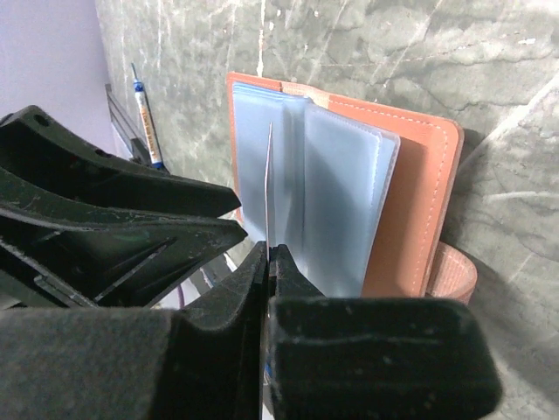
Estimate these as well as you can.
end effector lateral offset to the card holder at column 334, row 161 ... Right: 0.021 meters
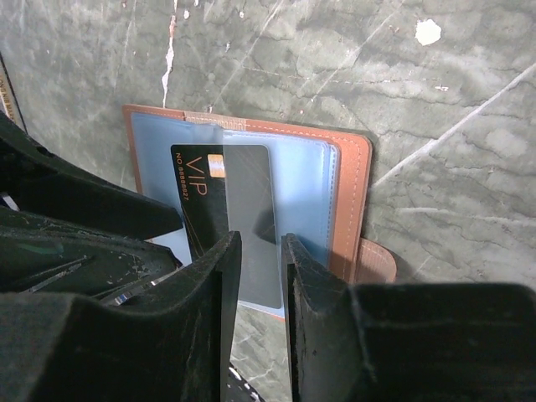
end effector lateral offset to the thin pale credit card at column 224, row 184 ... Left: 0.021 meters
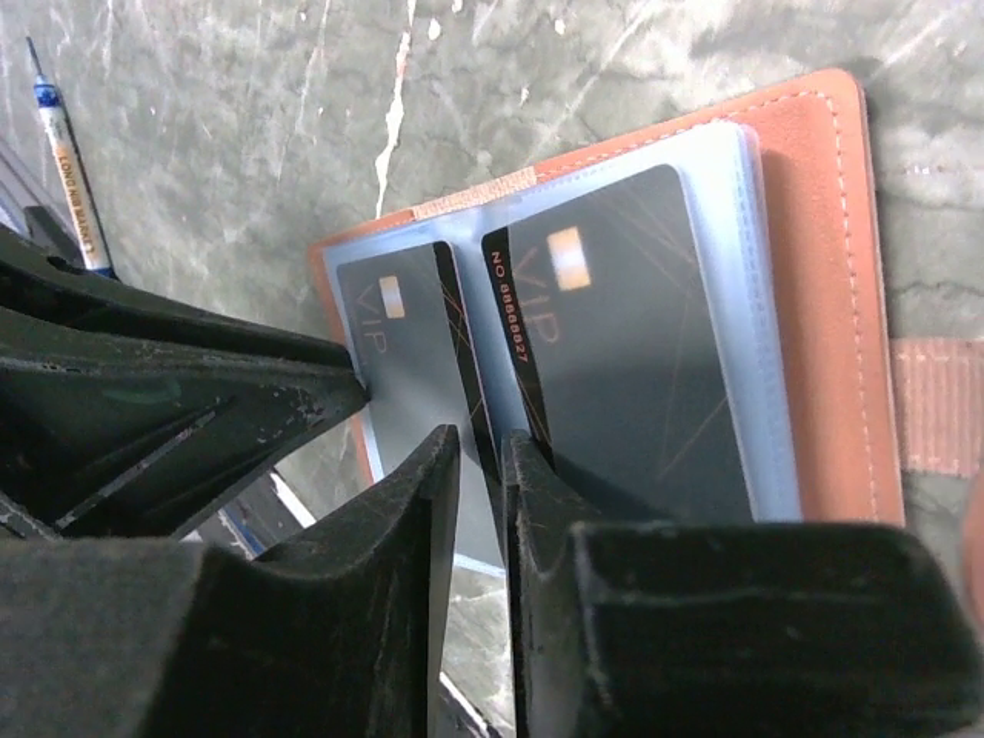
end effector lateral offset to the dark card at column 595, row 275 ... Right: 0.020 meters
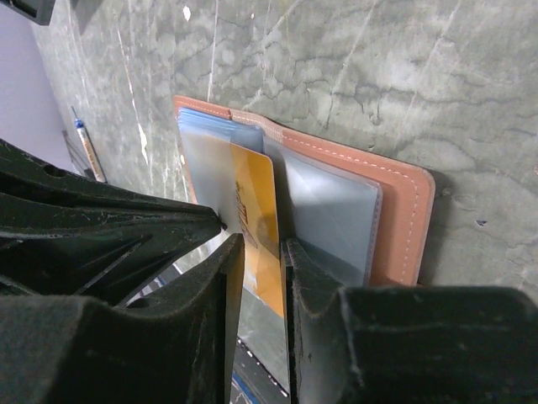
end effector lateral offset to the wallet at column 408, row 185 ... Right: 0.041 meters
